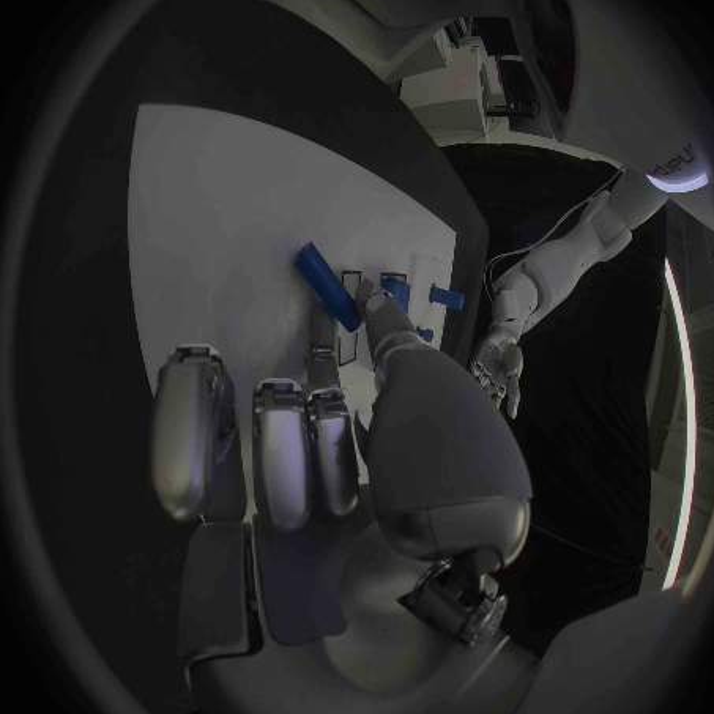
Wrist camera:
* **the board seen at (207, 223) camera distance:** 8.2 cm.
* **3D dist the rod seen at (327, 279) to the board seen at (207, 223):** 7.2 cm.
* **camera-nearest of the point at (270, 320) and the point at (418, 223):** The point at (270, 320).
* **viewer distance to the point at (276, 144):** 9.6 cm.
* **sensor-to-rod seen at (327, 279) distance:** 12.5 cm.
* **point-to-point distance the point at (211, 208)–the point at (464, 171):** 151.2 cm.
